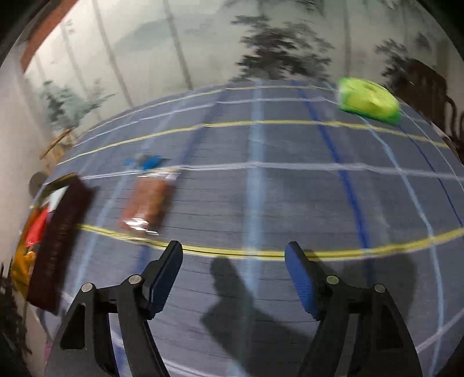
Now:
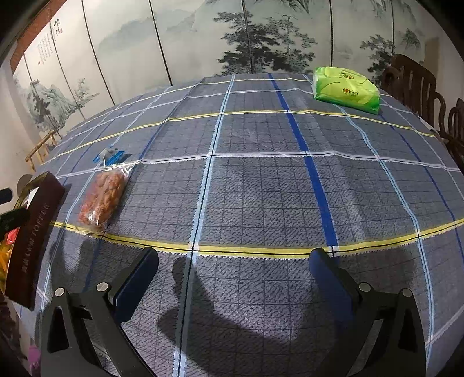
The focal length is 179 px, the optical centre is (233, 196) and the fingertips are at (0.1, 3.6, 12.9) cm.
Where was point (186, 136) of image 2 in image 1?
[224, 143]
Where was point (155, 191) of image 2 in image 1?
[201, 198]
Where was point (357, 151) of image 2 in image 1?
[382, 164]
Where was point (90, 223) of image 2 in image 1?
[135, 230]
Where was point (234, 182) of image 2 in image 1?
[280, 192]
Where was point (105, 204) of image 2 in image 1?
[152, 210]
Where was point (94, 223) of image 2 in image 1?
[140, 229]
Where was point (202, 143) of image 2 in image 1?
[243, 152]
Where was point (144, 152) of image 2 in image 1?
[184, 158]
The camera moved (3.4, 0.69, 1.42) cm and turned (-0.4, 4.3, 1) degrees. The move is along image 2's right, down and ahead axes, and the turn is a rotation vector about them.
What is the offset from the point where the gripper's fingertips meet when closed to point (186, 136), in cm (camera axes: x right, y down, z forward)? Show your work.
Match in image 1: (224, 143)
Lens distortion: too large to triangulate
Depth by eye ≈ 23.4 cm
Right of the camera ≈ -6.5 cm
Down from the camera ≈ -8.4 cm
From the fingertips = (right, down, depth) − fingertips = (-6.5, -8.4, 23.4) − (0.1, 3.6, 12.9) = (-6.6, -12.0, 10.5) cm
If I closed now, would that point be between the fingertips? no
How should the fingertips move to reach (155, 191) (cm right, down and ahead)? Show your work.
Match in image 1: (201, 198)
Lens distortion: too large to triangulate
Depth by eye ≈ 17.4 cm
Right of the camera ≈ -8.2 cm
Down from the camera ≈ -0.5 cm
From the fingertips = (right, down, depth) − fingertips = (-8.2, -0.5, 17.4) − (0.1, 3.6, 12.9) = (-8.3, -4.1, 4.5) cm
If I closed now, would that point be between the fingertips? no
